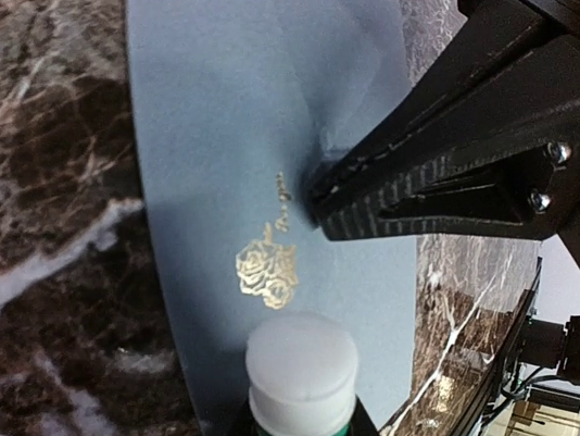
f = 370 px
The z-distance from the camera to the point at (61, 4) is 0.05m.
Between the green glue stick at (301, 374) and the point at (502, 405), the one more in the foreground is the green glue stick at (301, 374).
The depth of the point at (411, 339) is 0.16m.
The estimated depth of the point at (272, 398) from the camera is 0.05m.
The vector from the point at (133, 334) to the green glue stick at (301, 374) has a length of 0.04m.
